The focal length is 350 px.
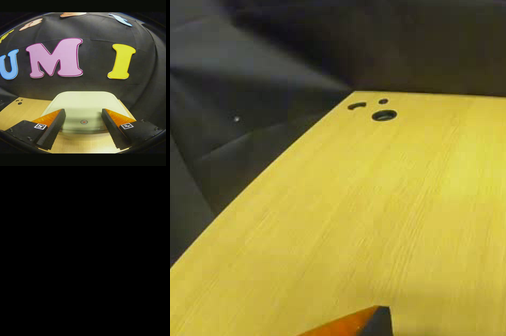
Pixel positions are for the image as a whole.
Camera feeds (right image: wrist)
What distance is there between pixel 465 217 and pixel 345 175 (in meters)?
0.22

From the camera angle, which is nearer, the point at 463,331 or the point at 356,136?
the point at 463,331

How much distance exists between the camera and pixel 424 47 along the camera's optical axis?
0.66 meters

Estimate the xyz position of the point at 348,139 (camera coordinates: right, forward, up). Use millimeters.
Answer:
(19, 670, 62)

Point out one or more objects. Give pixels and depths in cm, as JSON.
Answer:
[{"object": "desk", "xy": [476, 215], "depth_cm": 41.6}]

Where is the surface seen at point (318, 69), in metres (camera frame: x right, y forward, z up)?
(-0.061, 0.803, 0.264)

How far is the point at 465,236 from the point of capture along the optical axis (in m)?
0.39

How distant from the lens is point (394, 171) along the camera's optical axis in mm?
541

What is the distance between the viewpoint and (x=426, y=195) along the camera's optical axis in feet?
1.56

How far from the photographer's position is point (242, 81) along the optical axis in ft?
2.66

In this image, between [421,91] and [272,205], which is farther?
[421,91]

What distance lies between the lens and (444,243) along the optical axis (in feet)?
1.28

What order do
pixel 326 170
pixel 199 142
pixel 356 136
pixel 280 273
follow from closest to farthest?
pixel 280 273 < pixel 326 170 < pixel 356 136 < pixel 199 142

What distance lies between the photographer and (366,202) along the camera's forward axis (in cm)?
49.1

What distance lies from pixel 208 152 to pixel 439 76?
59.2 cm

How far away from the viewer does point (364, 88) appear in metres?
0.81

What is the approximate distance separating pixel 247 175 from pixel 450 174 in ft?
1.88

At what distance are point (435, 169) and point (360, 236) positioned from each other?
7.20 inches
